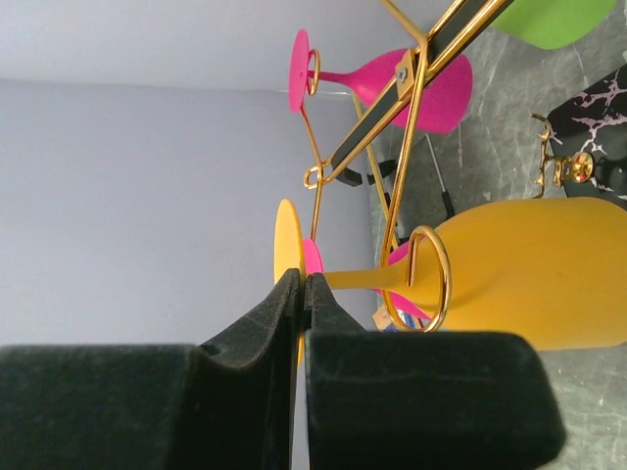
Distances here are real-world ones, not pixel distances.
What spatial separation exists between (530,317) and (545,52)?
1.231ft

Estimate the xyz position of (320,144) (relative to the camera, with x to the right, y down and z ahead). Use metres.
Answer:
(0.000, -0.187, 0.821)

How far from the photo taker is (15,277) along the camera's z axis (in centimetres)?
62.2

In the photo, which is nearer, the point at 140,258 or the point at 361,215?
the point at 140,258

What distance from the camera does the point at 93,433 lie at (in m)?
0.03

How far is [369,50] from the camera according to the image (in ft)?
2.17

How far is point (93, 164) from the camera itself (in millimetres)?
670

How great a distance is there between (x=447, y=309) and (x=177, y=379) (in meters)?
0.16

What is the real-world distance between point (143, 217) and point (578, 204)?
0.68 meters

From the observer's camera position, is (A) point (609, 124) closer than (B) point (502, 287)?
No

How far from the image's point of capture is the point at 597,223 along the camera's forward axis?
17.6cm

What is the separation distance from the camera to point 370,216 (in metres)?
0.82

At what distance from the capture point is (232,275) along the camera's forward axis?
747 millimetres

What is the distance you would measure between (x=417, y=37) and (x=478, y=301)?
0.402 ft

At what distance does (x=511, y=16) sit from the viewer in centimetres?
25.7

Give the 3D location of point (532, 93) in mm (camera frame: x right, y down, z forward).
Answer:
(243, -159, 437)

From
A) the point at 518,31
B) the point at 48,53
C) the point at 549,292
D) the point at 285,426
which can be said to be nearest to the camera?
the point at 285,426

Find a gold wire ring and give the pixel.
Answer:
(416, 279)
